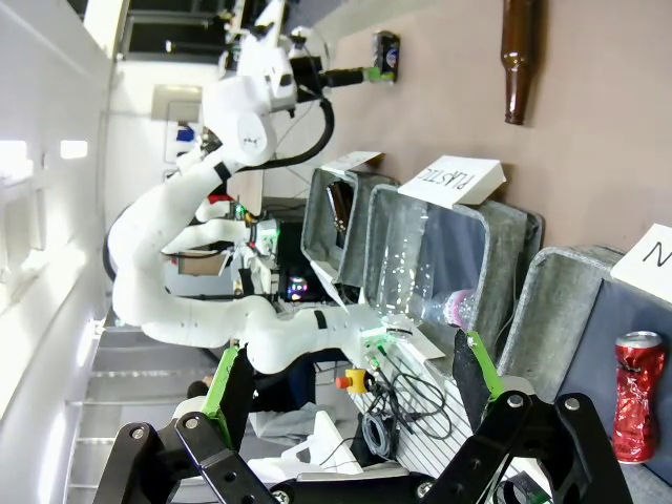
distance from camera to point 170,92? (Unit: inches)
About 195.0 inches from the camera.
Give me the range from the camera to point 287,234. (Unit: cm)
Approximately 200.7 centimeters.
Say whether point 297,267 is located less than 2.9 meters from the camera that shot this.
Yes.
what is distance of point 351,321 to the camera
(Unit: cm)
Approximately 98.9 centimeters.
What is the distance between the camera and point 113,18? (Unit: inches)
I'd say 158.5 inches.
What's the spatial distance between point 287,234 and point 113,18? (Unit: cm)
Around 484.0 centimeters, point to point.
